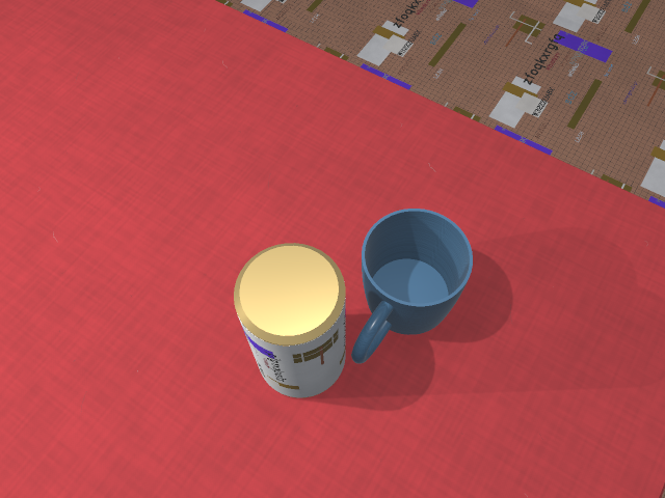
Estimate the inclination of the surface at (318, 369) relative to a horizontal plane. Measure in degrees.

90 deg

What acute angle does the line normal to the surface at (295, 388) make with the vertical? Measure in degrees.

90 deg

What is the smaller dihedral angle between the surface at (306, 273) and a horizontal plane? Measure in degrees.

0 deg

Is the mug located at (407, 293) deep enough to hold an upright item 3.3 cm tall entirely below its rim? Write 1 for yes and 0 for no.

1

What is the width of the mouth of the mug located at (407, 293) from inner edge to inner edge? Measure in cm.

7.3 cm

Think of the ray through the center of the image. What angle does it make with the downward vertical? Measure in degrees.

28 deg

